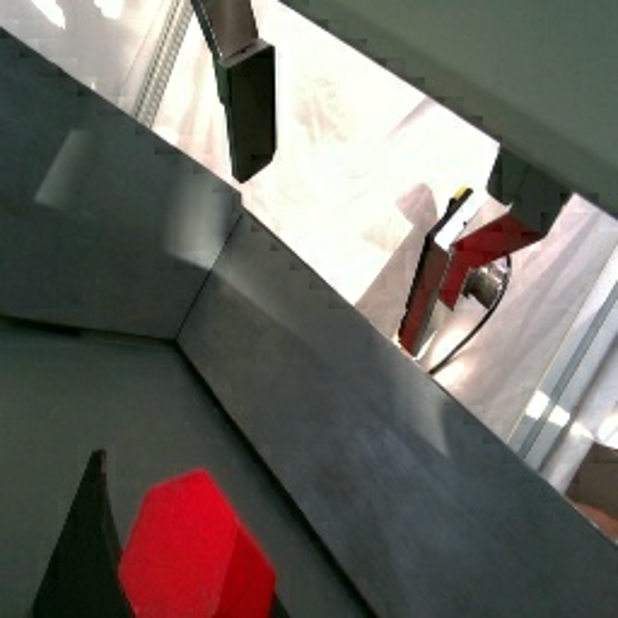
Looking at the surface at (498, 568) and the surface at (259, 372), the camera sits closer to the surface at (498, 568).
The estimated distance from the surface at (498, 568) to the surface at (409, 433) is 12.1 cm.
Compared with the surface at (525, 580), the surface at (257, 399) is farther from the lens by 9.6 cm.
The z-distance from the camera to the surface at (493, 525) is 36.2 cm.
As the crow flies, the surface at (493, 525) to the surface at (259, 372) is 27.1 cm.
